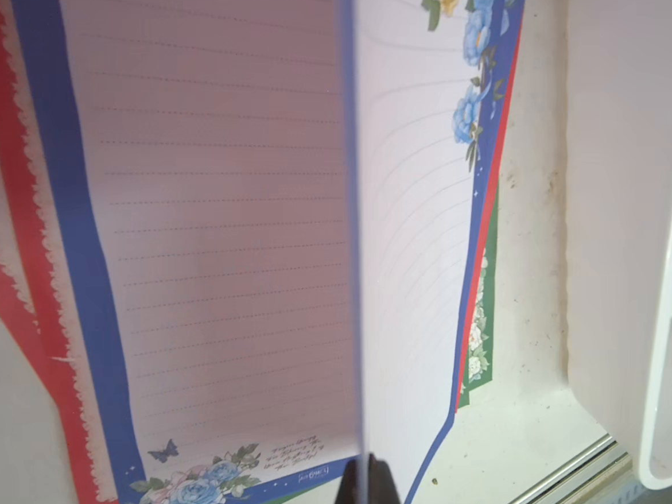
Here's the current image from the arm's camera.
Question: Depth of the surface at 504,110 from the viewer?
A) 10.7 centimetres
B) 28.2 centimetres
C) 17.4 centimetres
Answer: C) 17.4 centimetres

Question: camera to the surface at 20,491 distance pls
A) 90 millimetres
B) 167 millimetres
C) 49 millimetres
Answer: B) 167 millimetres

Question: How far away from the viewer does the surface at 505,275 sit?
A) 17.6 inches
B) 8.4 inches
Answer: B) 8.4 inches

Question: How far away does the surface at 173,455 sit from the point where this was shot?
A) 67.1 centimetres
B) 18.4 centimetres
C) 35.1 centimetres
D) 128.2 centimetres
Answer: B) 18.4 centimetres

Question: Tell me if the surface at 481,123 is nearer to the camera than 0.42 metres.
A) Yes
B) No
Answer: A) Yes

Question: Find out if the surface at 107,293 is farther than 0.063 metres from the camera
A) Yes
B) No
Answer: A) Yes

